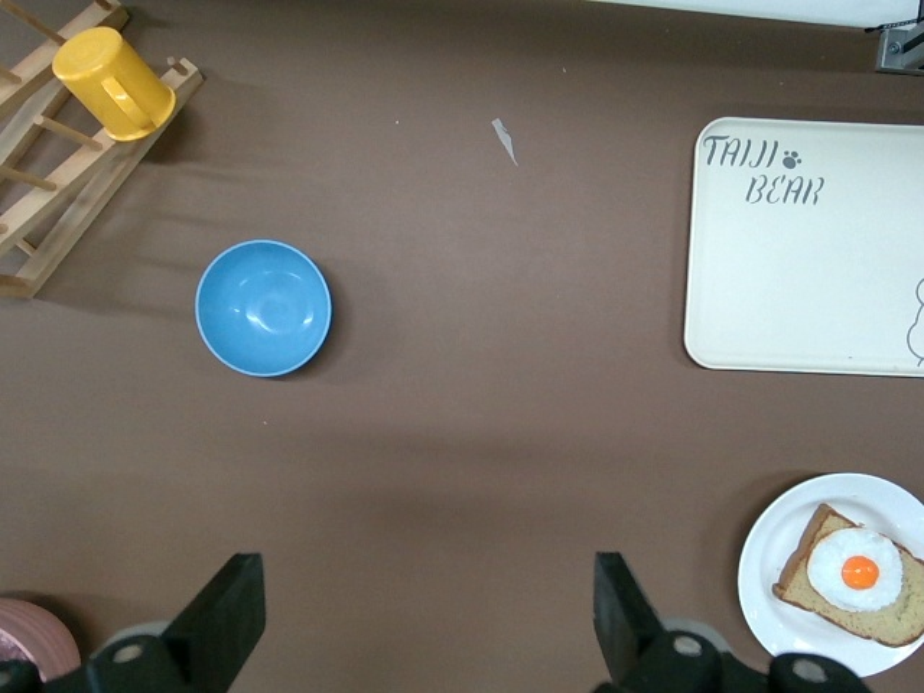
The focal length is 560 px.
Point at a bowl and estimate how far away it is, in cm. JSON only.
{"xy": [262, 296], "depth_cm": 58.4}
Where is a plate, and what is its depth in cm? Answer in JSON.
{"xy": [877, 504], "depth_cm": 58.6}
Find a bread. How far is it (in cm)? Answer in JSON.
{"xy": [897, 624], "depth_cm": 54.2}
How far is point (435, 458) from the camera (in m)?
0.61
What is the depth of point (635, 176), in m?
0.59
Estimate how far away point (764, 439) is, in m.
0.61
